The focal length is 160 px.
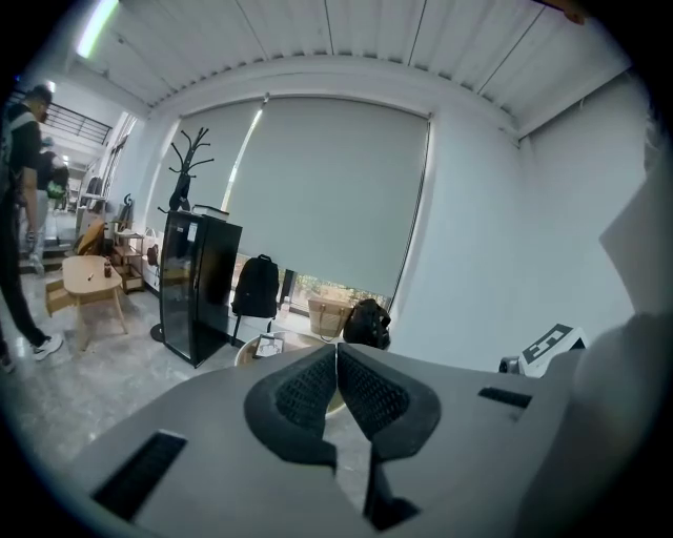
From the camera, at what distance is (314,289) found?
1510 millimetres

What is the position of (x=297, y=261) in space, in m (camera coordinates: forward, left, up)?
(1.347, 0.347, 0.045)

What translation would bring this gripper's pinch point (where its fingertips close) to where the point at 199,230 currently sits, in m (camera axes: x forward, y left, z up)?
(0.634, 0.808, 0.261)

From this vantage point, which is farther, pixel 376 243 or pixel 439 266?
pixel 376 243

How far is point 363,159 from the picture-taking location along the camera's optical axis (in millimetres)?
1257

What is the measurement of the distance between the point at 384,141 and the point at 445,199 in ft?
2.65

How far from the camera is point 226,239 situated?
98.2 centimetres

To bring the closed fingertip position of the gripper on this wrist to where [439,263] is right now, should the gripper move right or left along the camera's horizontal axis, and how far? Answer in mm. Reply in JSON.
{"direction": "right", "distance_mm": 679}

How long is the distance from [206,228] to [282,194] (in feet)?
2.44

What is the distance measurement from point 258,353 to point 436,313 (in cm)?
106.7

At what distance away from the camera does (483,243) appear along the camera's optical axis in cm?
69.4

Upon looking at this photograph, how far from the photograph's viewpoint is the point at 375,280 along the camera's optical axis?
1.32 meters

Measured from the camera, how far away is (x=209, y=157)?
1332mm

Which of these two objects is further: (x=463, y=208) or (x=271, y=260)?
(x=271, y=260)

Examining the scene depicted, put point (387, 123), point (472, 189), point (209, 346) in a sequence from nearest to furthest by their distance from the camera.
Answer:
point (472, 189) < point (209, 346) < point (387, 123)

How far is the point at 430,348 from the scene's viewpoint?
0.89m

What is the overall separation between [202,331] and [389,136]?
2267 millimetres

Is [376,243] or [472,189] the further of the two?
[376,243]

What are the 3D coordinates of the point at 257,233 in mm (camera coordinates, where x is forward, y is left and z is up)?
(1355, 734, 299)

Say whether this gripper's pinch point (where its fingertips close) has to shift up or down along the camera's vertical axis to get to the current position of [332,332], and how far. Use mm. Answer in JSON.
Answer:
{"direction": "down", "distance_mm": 468}

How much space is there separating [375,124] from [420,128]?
0.46m

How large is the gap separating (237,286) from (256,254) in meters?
0.35

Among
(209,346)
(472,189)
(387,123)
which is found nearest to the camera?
(472,189)

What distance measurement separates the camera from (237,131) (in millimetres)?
1309

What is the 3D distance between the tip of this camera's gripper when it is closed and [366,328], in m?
0.98

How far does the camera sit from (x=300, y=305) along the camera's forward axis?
151.9 cm

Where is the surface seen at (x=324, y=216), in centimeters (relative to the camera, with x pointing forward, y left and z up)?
(131.0, 10.9, 41.9)
